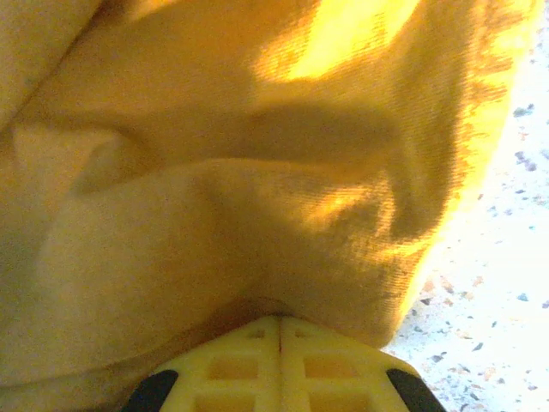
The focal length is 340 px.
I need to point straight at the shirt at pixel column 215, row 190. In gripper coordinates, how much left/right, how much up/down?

1.7 cm left; 3.9 cm up

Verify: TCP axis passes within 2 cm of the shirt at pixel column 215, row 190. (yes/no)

No

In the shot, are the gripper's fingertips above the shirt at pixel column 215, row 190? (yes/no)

No

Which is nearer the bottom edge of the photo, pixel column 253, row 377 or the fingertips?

Pixel column 253, row 377

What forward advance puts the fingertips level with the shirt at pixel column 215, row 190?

1.1 cm

